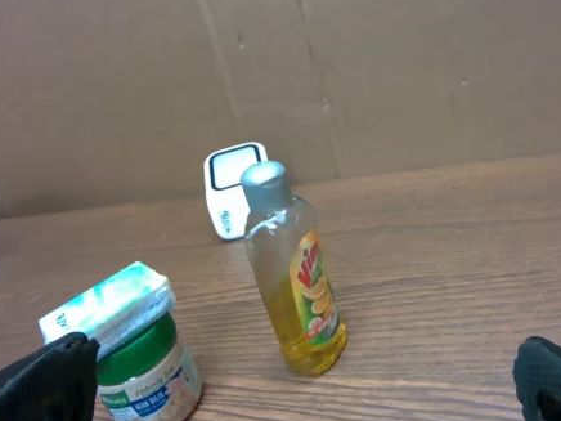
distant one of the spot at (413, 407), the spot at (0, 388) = The spot at (413, 407).
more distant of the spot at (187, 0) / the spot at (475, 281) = The spot at (187, 0).
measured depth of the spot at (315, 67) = 58.3 centimeters.
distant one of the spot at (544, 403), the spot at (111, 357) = The spot at (111, 357).
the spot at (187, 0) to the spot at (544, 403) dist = 64.1 centimeters.
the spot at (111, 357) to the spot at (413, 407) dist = 20.2 centimeters.
